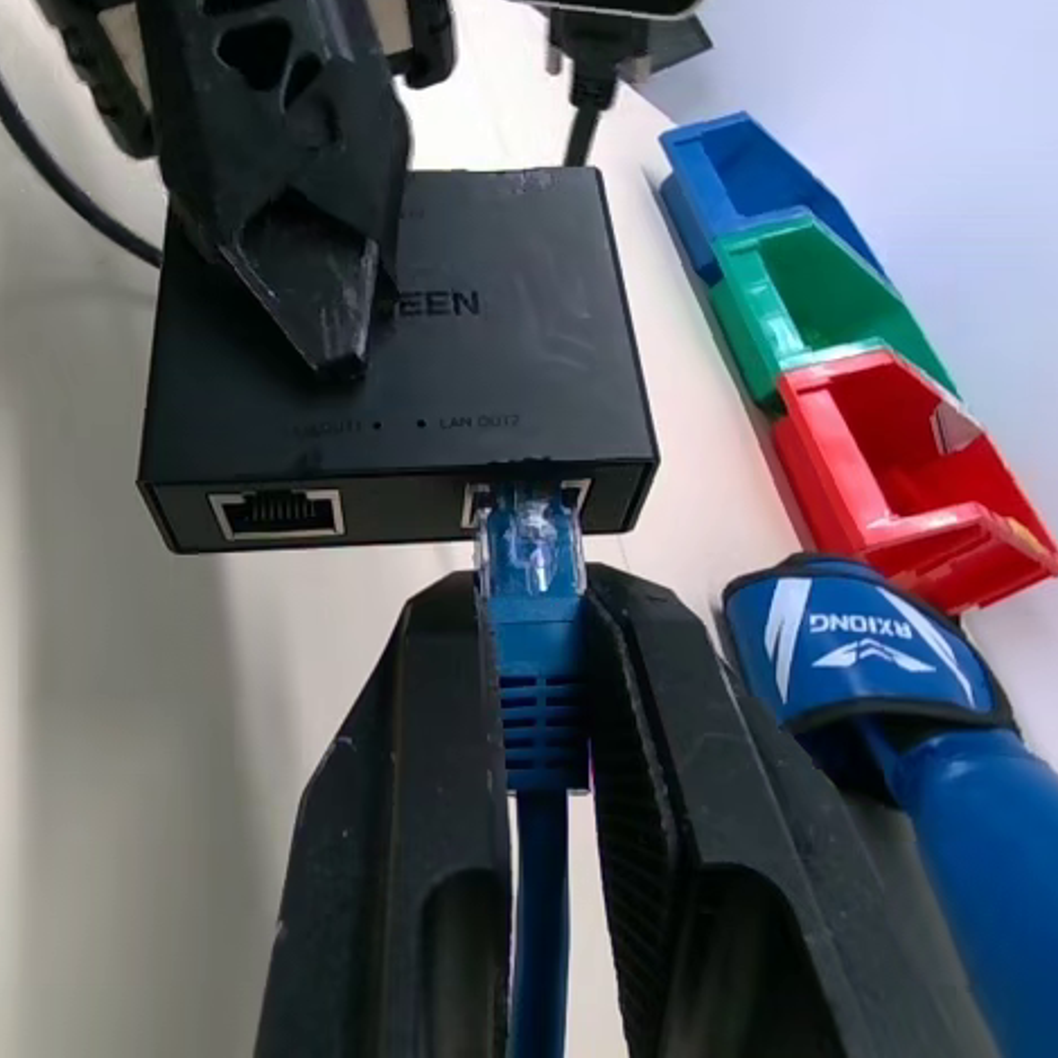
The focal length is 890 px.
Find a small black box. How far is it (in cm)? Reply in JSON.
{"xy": [504, 375], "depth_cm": 10.6}
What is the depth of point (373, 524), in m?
0.114
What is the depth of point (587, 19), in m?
0.156
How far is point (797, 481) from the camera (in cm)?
47.4
